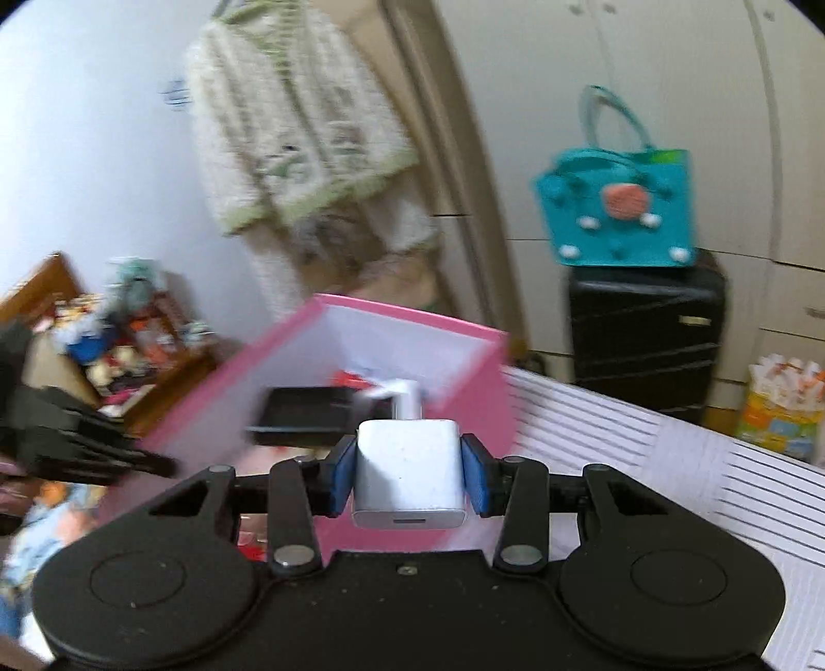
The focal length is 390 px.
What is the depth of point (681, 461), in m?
0.227
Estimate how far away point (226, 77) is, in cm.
68.1
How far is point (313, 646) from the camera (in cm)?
3.8
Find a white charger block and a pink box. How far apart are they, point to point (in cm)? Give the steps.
White charger block: at (407, 477), depth ≈ 11.9 cm
Pink box: at (454, 335), depth ≈ 27.9 cm
Difference in the image plane ≈ 6.4 cm
Depth difference = 27.9 - 11.9 = 16.0 cm
Straight-line distance = sqrt(difference in the image plane^2 + depth difference^2) = sqrt(6.4^2 + 16.0^2) = 17.2 cm
